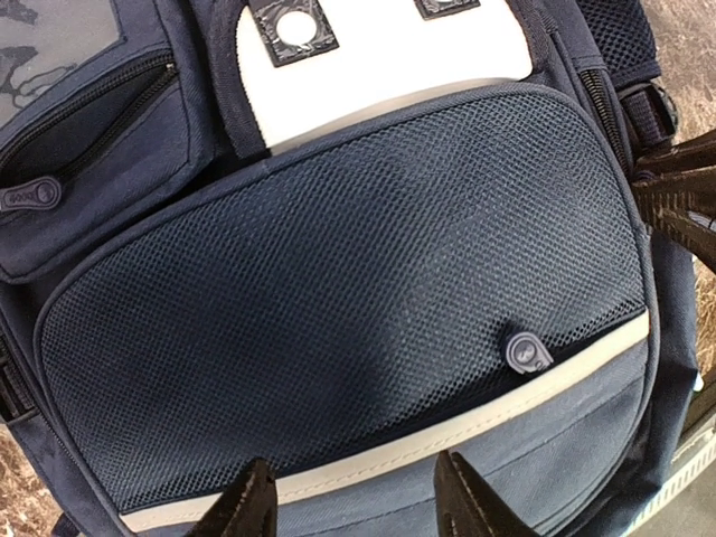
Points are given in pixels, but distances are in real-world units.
Input: I'm wondering how far the point at (x=25, y=280) is from the point at (x=534, y=329).
Output: 19.1 centimetres
Input: Tell me how far into the scene the point at (x=534, y=329) sits, measured from the camera.
Output: 11.9 centimetres
Input: The point at (x=611, y=276) — depth?
Output: 11.7 centimetres
Input: What's the distance to the point at (x=651, y=394) from the camera position?
Output: 13.0 centimetres
